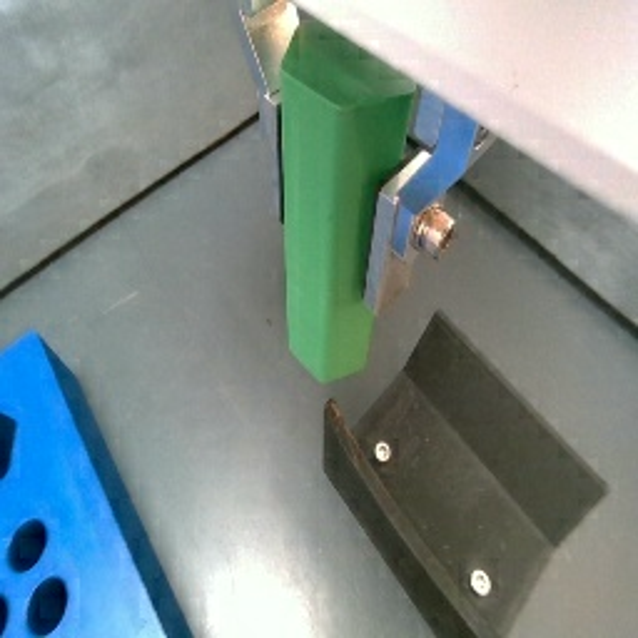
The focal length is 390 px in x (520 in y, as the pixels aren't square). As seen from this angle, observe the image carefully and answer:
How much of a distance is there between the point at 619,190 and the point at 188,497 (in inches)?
9.81

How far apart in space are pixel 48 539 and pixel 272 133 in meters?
0.186

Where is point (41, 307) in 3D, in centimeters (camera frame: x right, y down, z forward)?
(-21.8, -0.8, 31.2)

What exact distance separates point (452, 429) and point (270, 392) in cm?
12.5

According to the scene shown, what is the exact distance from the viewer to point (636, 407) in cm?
26.9

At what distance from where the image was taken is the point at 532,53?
64mm

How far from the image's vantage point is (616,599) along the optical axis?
0.222m

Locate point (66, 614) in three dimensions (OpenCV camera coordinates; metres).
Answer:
(-0.114, 0.102, 0.180)

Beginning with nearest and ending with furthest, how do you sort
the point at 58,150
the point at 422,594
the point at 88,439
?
the point at 422,594 < the point at 88,439 < the point at 58,150

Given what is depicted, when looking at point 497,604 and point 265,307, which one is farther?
point 265,307

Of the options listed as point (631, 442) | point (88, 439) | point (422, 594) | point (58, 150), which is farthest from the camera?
point (58, 150)

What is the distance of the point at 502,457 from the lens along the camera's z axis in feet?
0.789

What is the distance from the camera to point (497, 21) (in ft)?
0.216

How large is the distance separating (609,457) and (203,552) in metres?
0.266

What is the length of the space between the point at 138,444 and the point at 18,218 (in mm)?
180

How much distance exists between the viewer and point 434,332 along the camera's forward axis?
0.856 feet

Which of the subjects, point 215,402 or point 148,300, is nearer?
point 215,402

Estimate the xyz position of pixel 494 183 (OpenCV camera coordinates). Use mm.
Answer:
(159, -90, 336)

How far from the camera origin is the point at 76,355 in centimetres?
29.4

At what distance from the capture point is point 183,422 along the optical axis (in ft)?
0.888

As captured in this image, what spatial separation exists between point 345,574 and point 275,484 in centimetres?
5.9

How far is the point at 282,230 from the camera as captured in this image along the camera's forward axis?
1.122ft

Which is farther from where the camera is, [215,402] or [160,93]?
[160,93]
